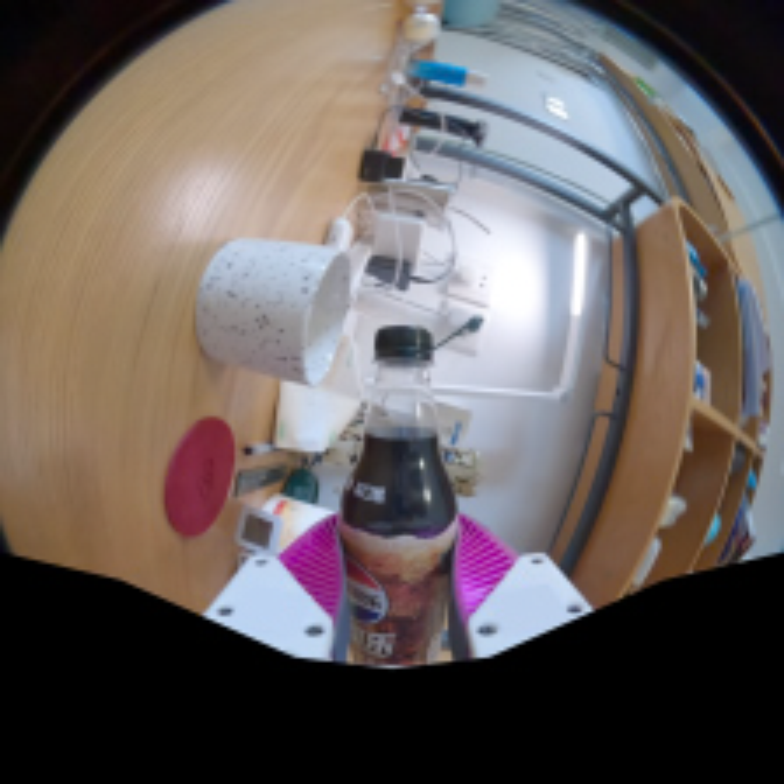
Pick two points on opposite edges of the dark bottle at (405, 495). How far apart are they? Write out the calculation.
True size ≈ 4.0 cm
Opposite edges: (344, 495), (453, 495)
Size in pixels = 453 - 344 = 109 px
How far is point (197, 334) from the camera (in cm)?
14.3
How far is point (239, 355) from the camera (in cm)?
14.6
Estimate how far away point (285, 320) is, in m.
0.130
